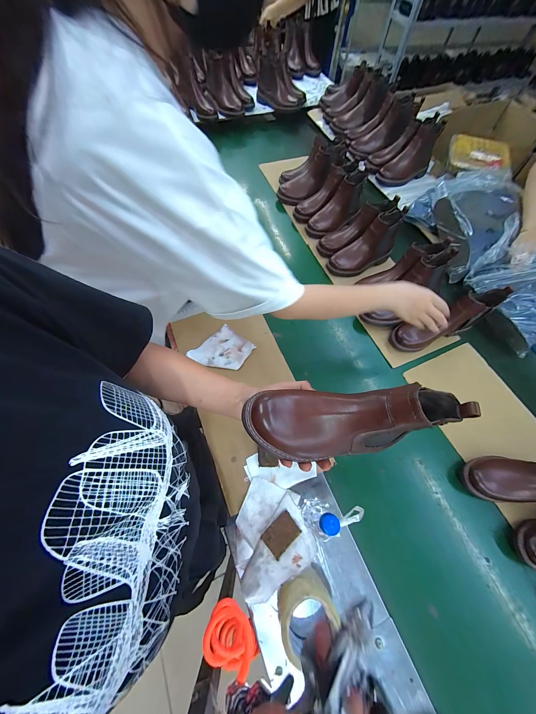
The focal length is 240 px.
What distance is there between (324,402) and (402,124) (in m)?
1.23

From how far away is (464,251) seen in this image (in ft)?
2.56

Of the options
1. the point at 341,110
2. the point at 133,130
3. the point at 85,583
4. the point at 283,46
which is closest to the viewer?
the point at 85,583

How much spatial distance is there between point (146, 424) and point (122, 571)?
0.366ft

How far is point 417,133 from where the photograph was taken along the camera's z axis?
917 millimetres

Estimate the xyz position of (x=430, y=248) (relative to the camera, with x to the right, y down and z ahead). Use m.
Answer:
(0.453, -0.302, 0.680)

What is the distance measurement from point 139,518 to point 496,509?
0.76m

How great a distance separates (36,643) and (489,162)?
2126mm

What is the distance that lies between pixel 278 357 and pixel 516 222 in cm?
81.8

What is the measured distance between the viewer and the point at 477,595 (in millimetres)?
480

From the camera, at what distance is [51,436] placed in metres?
0.17

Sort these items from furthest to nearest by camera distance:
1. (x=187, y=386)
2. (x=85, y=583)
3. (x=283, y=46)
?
(x=283, y=46) → (x=187, y=386) → (x=85, y=583)

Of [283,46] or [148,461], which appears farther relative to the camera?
[283,46]

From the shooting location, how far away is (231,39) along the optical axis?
11.57 inches

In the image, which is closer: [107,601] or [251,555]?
[107,601]

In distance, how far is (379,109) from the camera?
1.03 metres

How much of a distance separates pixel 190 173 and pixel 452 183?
3.112 ft

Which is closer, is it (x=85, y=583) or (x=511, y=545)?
(x=85, y=583)

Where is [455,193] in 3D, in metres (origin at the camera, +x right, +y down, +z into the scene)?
(0.615, -0.537, 0.800)

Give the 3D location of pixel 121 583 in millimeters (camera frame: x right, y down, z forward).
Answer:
(-111, 171, 184)

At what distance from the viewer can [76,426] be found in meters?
0.18

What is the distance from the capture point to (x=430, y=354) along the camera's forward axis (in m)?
0.71

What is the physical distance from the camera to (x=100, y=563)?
183 millimetres
